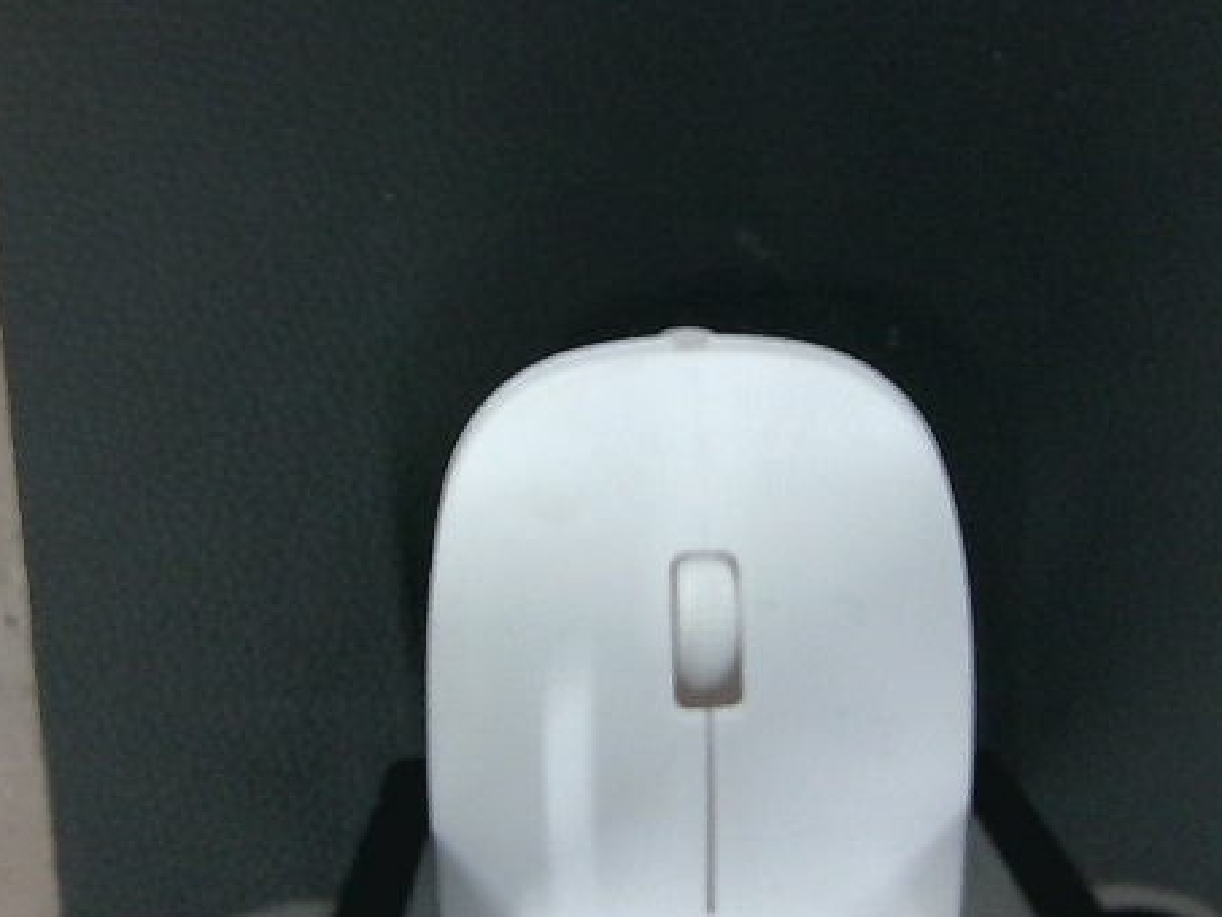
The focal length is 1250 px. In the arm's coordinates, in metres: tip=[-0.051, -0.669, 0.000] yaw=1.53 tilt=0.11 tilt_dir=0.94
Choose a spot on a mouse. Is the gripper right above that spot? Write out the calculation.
Mouse: at (702, 678)
Going straight down, the gripper lands at: (689, 821)
Offset right in the image ~ -0.001 m
Offset up in the image ~ 0.029 m
Image right, in the arm's axes = (cos(yaw), sin(yaw)) = (cos(1.53), sin(1.53)) = (0.041, 0.999)
Image up, in the arm's axes = (-sin(yaw), cos(yaw)) = (-0.999, 0.041)
Move = offset right * image right + offset up * image up = -0.001 * (0.041, 0.999) + 0.029 * (-0.999, 0.041) = (-0.029, 0.000) m
Target = tip + move = (-0.051, -0.669) + (-0.029, 0.000) = (-0.080, -0.669) m
Length of the move = sqrt((-0.029)**2 + 0.000**2) = 0.029 m
Lined up (within 0.02 m)? 0.029 >= 0.02, so no
